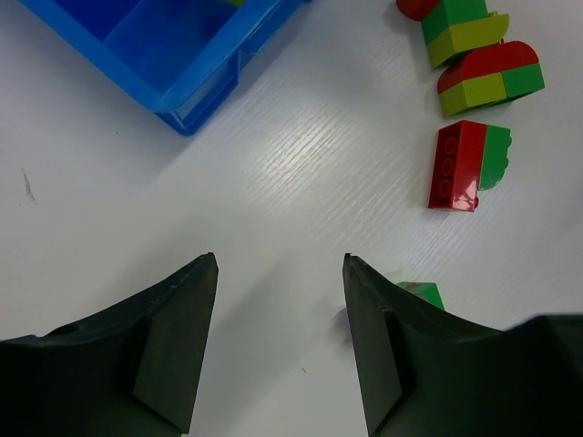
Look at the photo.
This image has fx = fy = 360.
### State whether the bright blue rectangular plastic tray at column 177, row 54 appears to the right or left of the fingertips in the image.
Left

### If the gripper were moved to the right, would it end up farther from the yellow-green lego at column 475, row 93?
Nope

